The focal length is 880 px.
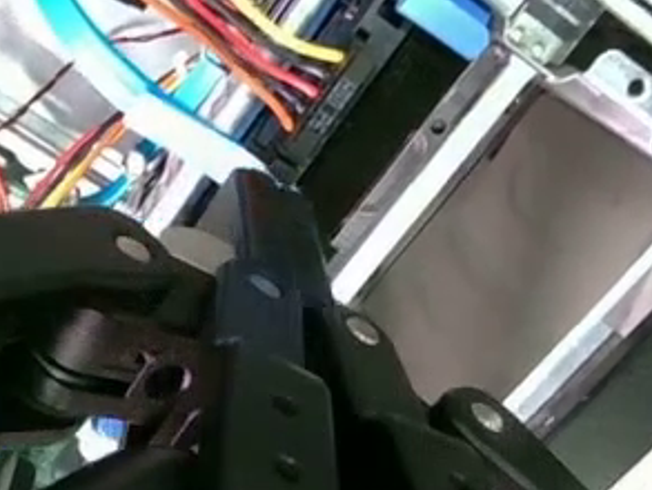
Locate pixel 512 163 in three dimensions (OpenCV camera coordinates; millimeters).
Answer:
(59, -26, 299)

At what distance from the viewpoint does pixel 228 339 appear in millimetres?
103

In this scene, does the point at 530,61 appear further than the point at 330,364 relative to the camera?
Yes

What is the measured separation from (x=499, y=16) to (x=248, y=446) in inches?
4.25

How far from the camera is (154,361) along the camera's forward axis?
0.111 meters

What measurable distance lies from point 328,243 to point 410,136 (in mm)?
27

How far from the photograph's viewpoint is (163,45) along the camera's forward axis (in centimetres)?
31.0

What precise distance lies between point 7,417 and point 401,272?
9.40 inches

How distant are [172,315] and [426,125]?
0.078 metres

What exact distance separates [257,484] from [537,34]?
0.117 meters

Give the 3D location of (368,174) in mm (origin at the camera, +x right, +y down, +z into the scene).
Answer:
(8, -14, 177)

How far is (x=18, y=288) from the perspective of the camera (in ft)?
0.304

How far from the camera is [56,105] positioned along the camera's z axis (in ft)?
1.040

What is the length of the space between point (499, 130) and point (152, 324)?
0.233 metres

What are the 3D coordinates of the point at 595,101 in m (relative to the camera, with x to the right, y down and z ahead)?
(0.054, -0.029, 0.191)

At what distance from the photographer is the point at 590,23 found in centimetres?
16.8

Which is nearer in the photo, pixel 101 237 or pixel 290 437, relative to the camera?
pixel 290 437

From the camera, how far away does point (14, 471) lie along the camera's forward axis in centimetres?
31.4

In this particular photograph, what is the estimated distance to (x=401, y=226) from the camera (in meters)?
0.180

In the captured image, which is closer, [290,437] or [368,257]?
[290,437]

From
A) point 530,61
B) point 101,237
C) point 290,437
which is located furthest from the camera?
point 530,61

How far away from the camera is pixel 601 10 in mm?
167

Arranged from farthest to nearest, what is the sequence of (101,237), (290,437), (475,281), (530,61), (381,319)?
(381,319), (475,281), (530,61), (101,237), (290,437)
